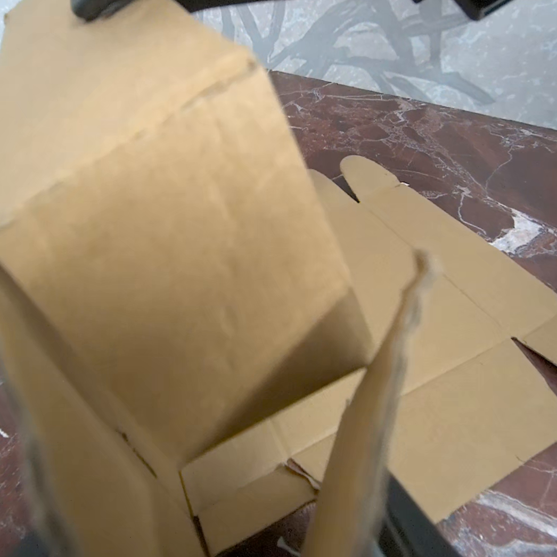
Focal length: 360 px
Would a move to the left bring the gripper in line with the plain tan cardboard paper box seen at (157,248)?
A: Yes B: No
A: Yes
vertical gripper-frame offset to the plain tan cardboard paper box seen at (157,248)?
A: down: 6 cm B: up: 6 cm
B: up: 6 cm
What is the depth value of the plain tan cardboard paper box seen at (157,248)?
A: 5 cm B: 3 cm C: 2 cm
A: 5 cm
